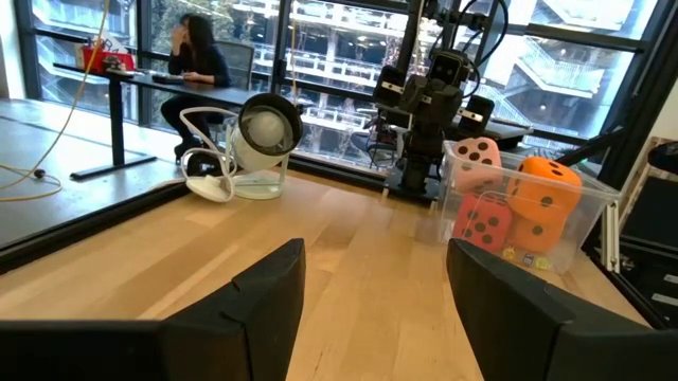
the spot at (x=149, y=195) or the spot at (x=616, y=143) farther away ... spot at (x=616, y=143)
the spot at (x=351, y=94) or the spot at (x=533, y=256) farther away ... spot at (x=351, y=94)
the spot at (x=102, y=61) or the spot at (x=337, y=313) farther away ... spot at (x=102, y=61)
distance the spot at (x=351, y=94) to the spot at (x=149, y=195) (centimetres) ... 231.4
camera-to-spot at (x=117, y=96) distance (centimetres) ... 224.4
the spot at (x=102, y=61) to the spot at (x=337, y=313) dist (centimetres) ... 254.0
direct distance the spot at (x=616, y=143)–the spot at (x=533, y=256) (centimetres) ... 34.4
